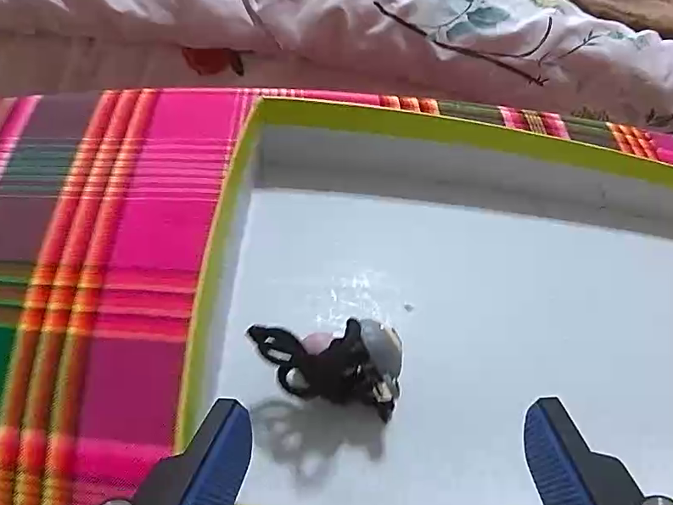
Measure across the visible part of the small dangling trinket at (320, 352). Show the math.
True span ≈ 4.3 cm
Edge pixels: (248, 331), (397, 376)
Apparent span = √((397 - 248)² + (376 - 331)²) = 156 px
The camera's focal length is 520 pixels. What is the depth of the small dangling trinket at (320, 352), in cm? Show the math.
Depth = focal length · true span / apparent span = 520 · 4.3 / 156 = 14.3 cm
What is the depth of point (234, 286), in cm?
17.6
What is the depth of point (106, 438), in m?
0.136
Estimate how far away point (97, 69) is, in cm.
44.4
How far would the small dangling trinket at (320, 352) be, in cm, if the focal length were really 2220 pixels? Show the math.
Depth = focal length · true span / apparent span = 2220 · 4.3 / 156 = 61.2 cm
